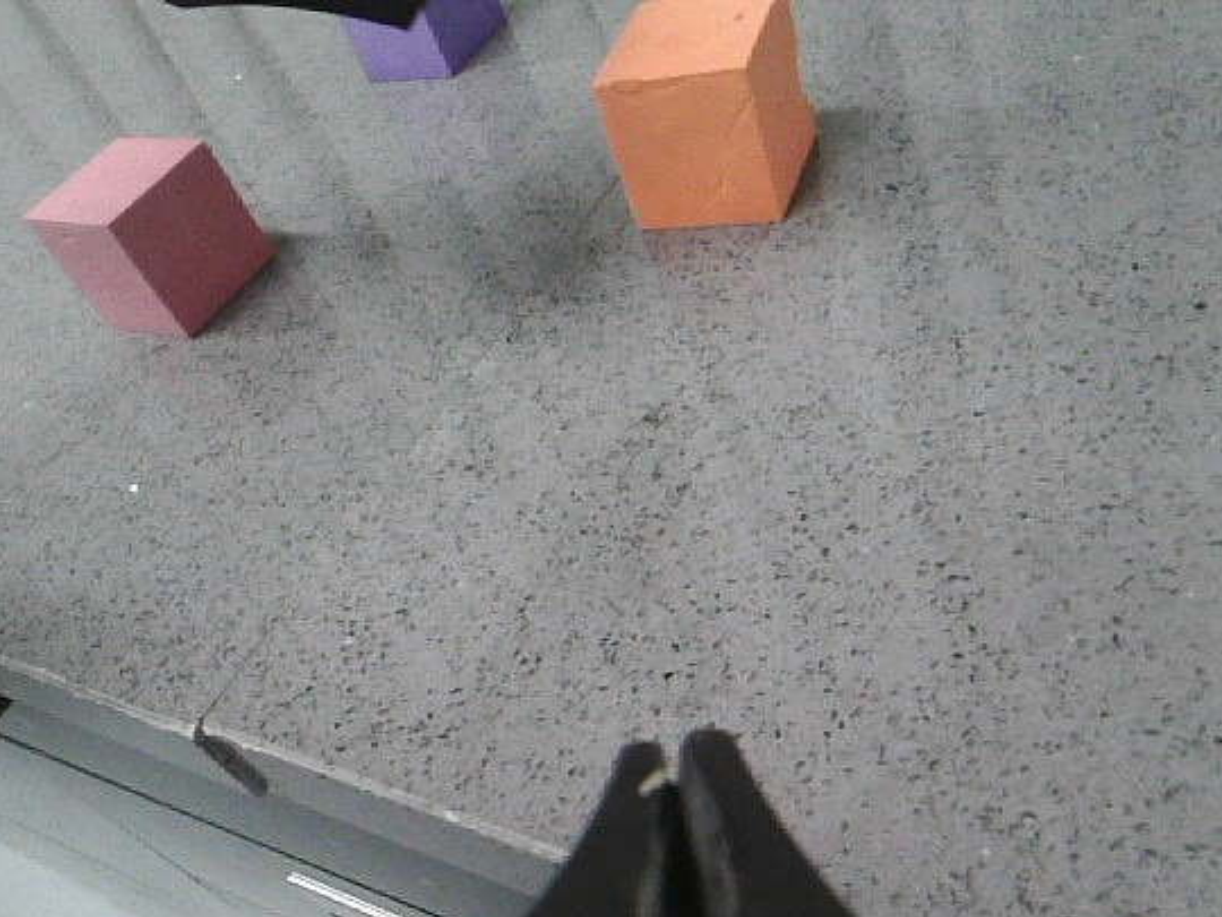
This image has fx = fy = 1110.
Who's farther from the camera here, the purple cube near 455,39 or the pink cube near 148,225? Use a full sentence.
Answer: Between the pink cube near 148,225 and the purple cube near 455,39, the one that lies farther from the camera is the purple cube.
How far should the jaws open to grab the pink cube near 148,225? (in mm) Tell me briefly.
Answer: The pink cube near 148,225 has a width of 79 millimetres.
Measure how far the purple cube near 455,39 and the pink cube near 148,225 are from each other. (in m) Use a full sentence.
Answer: In the real scene, the purple cube near 455,39 and the pink cube near 148,225 are separated by 0.210 metres, point to point.
